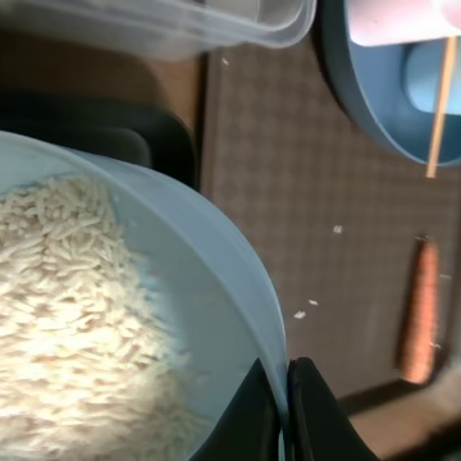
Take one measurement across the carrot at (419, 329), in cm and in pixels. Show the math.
True size ≈ 13.2 cm
Edge pixels: (414, 383), (430, 241)
Apparent size = √((430 - 414)² + (383 - 241)²) = 143 px
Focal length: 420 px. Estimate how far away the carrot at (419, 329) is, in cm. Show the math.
Distance = focal length × true size / apparent size = 420 × 13.2 / 143 = 38.8 cm
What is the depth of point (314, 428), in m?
0.062
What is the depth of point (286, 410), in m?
0.075
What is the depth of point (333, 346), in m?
0.345
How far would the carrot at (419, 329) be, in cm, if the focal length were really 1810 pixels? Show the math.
Distance = focal length × true size / apparent size = 1810 × 13.2 / 143 = 167.1 cm
